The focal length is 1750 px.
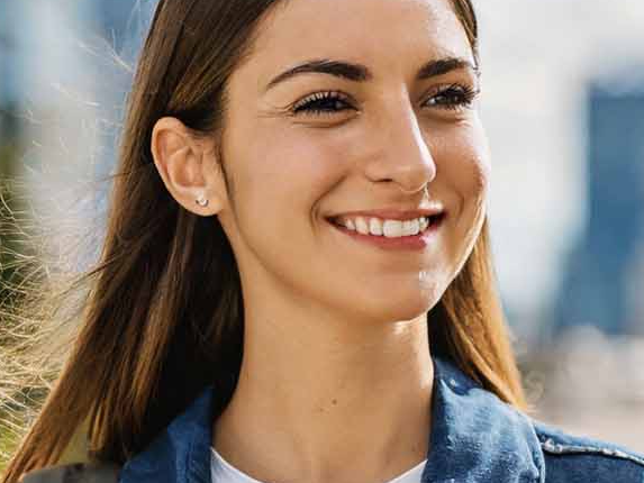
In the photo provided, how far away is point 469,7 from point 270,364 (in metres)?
0.46

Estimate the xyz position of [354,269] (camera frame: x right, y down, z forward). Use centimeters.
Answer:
(3, 3, 180)

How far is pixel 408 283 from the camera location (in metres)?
1.79

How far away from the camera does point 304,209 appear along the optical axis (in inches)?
71.1

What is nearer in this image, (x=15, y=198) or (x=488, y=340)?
(x=488, y=340)

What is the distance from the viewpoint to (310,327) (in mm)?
1944

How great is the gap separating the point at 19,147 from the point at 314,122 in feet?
24.0

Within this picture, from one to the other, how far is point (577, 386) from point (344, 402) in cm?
4478

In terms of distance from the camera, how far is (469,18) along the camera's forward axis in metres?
1.88

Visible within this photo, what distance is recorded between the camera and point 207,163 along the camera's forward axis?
1.93m

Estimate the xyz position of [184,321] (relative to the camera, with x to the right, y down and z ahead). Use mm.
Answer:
(-165, 97, 2141)

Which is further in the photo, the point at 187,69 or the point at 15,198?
the point at 15,198

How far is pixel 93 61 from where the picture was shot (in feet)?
8.18

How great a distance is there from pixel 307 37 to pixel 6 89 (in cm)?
2808

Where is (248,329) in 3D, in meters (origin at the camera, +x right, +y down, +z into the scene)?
(-0.08, 0.10, 2.03)

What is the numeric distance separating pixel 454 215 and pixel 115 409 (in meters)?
0.52

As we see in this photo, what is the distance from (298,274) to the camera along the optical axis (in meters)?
1.86

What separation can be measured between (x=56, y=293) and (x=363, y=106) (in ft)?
1.94

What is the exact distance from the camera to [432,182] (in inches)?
70.3

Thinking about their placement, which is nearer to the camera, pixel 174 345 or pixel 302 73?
pixel 302 73

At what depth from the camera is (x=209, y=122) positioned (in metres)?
1.92
